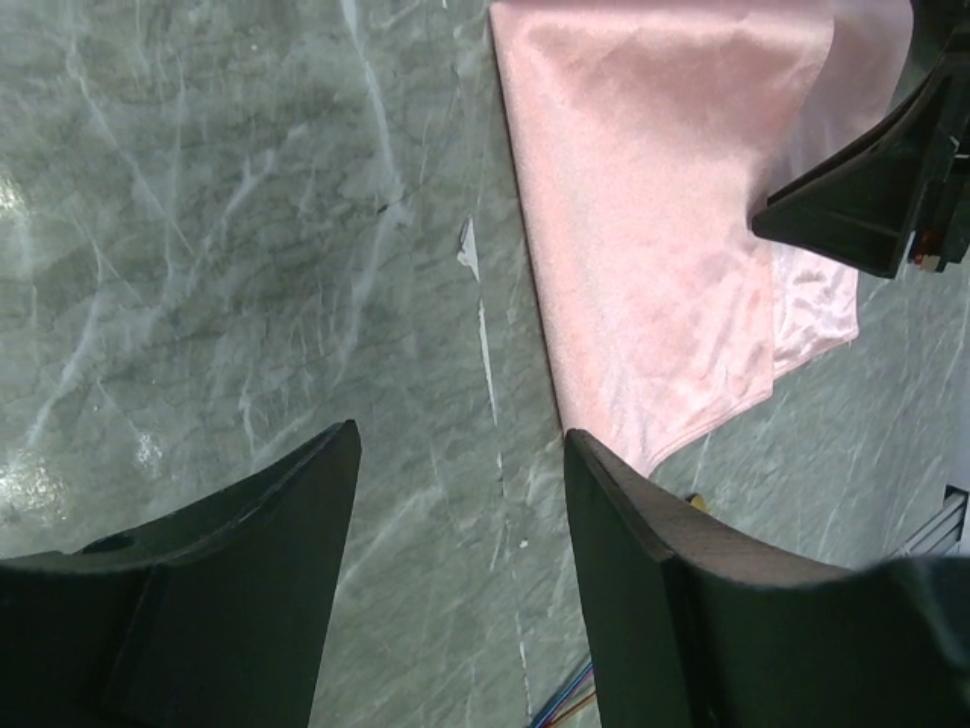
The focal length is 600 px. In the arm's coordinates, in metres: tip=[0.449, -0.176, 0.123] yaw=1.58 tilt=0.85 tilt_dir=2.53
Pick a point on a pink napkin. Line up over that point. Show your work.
Pink napkin: pixel (655, 112)
Spot straight below the gripper: (320, 361)
Error right in the image ≈ 0.169 m
Error up in the image ≈ 0.109 m
Image right, in the arm's axes = (cos(yaw), sin(yaw)) = (cos(1.58), sin(1.58)) = (-0.009, 1.000)
Image up, in the arm's axes = (-sin(yaw), cos(yaw)) = (-1.000, -0.009)
Move = error right × image right + error up × image up = 0.169 × (-0.009, 1.000) + 0.109 × (-1.000, -0.009) = (-0.111, 0.168) m
Target = tip + move = (0.449, -0.176) + (-0.111, 0.168) = (0.338, -0.008) m
Distance to move = √((-0.111)² + 0.168²) = 0.201 m
Already lined up (within 0.02 m)? 0.201 ≥ 0.02, so no
